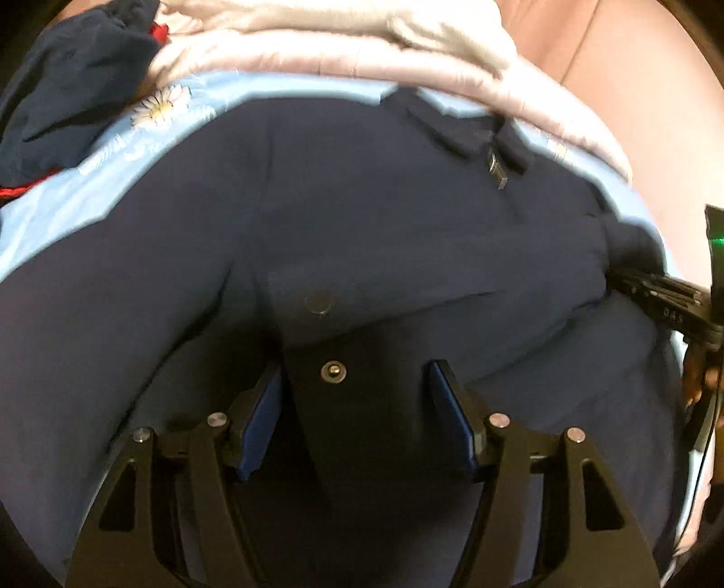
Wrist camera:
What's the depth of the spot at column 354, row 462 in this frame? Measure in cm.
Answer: Roughly 9.9 cm.
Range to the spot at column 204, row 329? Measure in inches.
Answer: It's 4.9 in away.
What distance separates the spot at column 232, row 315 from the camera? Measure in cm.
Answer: 12.9 cm, roughly.
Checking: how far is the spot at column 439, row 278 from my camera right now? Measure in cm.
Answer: The depth is 12.8 cm.
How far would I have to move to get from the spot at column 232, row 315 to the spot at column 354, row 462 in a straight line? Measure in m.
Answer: About 0.090 m apart.
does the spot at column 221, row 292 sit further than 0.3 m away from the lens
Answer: no
